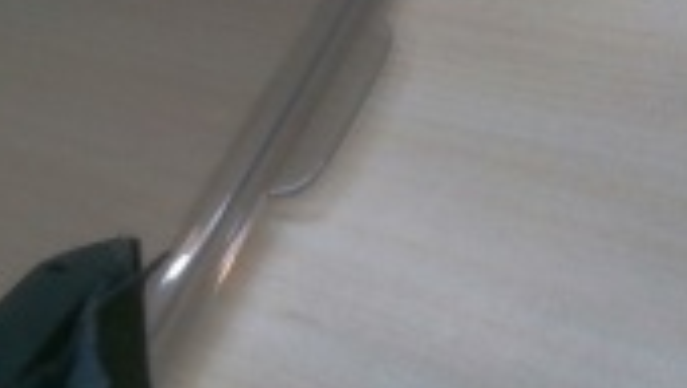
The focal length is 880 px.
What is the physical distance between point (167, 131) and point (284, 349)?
2.28 inches

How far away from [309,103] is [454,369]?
0.212 ft

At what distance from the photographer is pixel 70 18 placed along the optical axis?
21.1 centimetres

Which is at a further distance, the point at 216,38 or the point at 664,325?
the point at 216,38

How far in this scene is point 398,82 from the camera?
0.18m

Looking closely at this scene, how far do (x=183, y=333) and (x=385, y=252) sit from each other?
40 mm

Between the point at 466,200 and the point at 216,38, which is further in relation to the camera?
the point at 216,38

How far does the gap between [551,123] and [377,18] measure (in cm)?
4.6

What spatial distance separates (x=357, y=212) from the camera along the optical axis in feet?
0.54

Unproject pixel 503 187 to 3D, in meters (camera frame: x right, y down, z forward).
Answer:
(0.029, -0.001, 0.159)

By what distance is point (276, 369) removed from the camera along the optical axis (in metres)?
0.15

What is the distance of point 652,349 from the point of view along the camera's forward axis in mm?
138

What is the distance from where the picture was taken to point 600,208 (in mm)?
152

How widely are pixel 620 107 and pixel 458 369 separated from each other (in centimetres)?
5.7

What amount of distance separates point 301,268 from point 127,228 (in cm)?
3.9

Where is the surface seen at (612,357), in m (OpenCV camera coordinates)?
(0.043, 0.026, 0.139)

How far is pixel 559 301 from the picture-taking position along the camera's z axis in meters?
0.15

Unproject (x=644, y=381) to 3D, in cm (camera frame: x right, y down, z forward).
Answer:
(4.8, 3.0, 13.6)

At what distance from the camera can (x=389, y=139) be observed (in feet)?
0.56

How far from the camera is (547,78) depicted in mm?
168
